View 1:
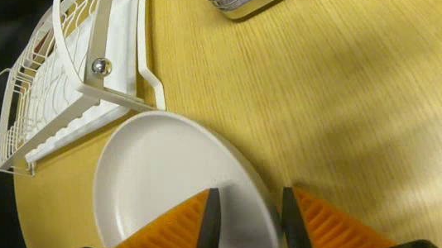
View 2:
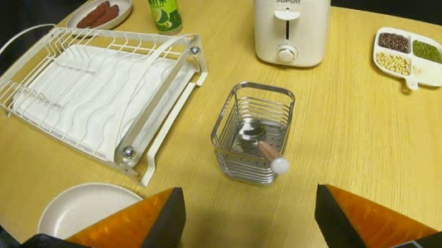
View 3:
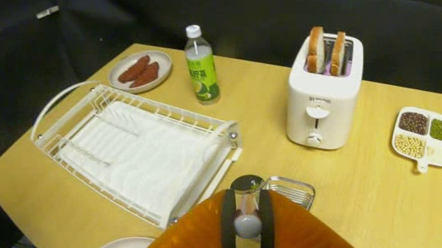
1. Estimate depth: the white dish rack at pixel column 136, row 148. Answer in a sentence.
The distance from the camera to the white dish rack at pixel column 136, row 148 is 55.3 centimetres.
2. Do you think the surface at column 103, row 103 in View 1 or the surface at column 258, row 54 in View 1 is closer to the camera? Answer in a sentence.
Comparing the surface at column 103, row 103 in View 1 with the surface at column 258, row 54 in View 1, the nearer to the camera is the surface at column 258, row 54 in View 1.
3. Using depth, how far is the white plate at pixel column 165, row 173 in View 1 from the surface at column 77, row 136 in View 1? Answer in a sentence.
The straight-line distance between the white plate at pixel column 165, row 173 in View 1 and the surface at column 77, row 136 in View 1 is 16.9 centimetres.
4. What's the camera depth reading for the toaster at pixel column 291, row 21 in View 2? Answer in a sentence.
Measured from the camera, the toaster at pixel column 291, row 21 in View 2 is 35.3 centimetres away.
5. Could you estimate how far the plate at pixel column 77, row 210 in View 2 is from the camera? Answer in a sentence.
The depth at the plate at pixel column 77, row 210 in View 2 is 31.5 centimetres.
